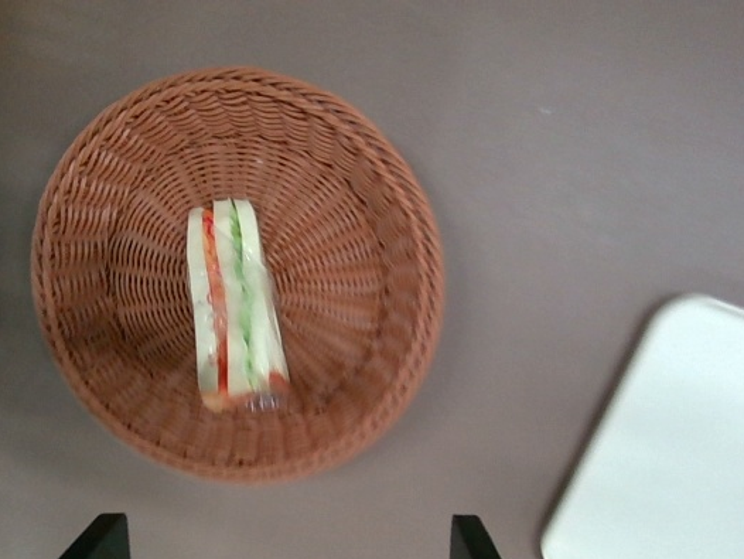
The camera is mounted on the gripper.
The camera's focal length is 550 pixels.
How far is the basket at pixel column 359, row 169 beyond where the jaws currently end, along the gripper axis?
1) 3.0 inches
2) 1.7 inches
3) 9.4 inches
4) 5.3 inches
Answer: 3) 9.4 inches
State the lateral offset of the sandwich with respect to the gripper tips.
1) right 2.0 inches
2) left 2.0 inches
Answer: 2) left 2.0 inches
Tell me how much farther the gripper must advance to line up with the sandwich.
1) 7.8 inches
2) 12.9 inches
3) 21.1 inches
Answer: 1) 7.8 inches
vertical offset of the sandwich from the tool axis in the end effector's frame?
1) up 1.8 inches
2) down 1.8 inches
Answer: 1) up 1.8 inches
In this image, how far are the gripper's fingertips from the tray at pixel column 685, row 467?
1) 7.7 inches
2) 78.0 inches
3) 36.0 inches
4) 16.6 inches
Answer: 4) 16.6 inches
